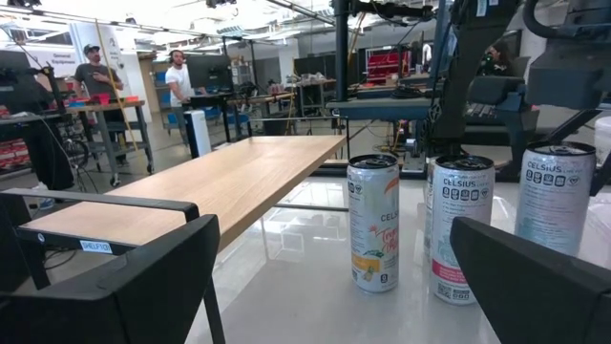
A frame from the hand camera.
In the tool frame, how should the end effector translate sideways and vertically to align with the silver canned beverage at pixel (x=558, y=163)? 21.9 cm right, then 3.1 cm down
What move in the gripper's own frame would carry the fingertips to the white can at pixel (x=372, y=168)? 5.7 cm right, then 5.0 cm down, then 21.2 cm forward
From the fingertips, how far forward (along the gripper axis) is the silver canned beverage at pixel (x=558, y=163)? Approx. 17.1 cm
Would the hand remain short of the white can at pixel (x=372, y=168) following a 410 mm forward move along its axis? No
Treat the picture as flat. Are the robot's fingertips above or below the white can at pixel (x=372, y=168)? Below
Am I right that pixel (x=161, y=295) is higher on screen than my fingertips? No
